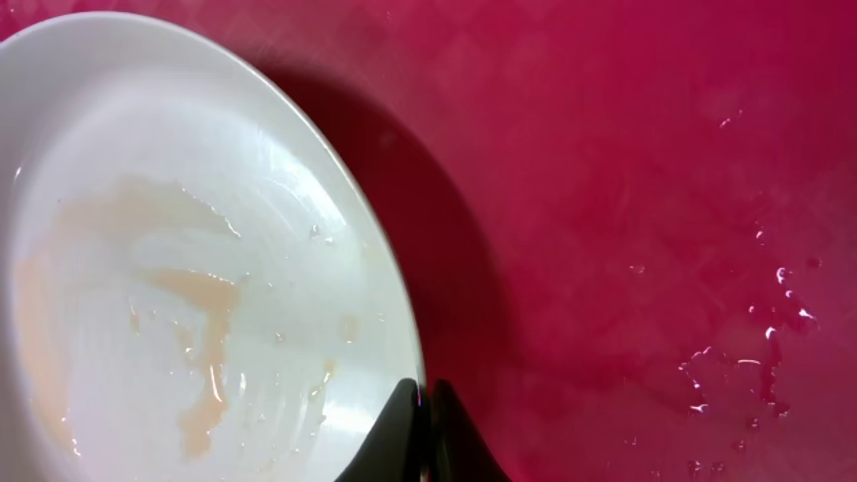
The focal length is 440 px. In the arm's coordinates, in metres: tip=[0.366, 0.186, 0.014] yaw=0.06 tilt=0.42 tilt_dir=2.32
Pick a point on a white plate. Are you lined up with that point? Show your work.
White plate: pixel (189, 376)
Going straight down, the gripper lands at: (443, 366)
Error right in the image ≈ -0.079 m
Error up in the image ≈ -0.012 m
Image right, in the arm's axes = (cos(yaw), sin(yaw)) = (cos(0.06), sin(0.06)) = (0.998, 0.060)
Image up, in the arm's axes = (-sin(yaw), cos(yaw)) = (-0.060, 0.998)
Move = error right * image right + error up * image up = -0.079 * (0.998, 0.060) + (-0.012) * (-0.060, 0.998) = (-0.078, -0.017) m
New position = tip + move = (0.366, 0.186) + (-0.078, -0.017) = (0.288, 0.169) m
Length of the move = sqrt((-0.078)^2 + (-0.017)^2) = 0.080 m
Lined up (within 0.02 m)? 0.080 >= 0.02, so no
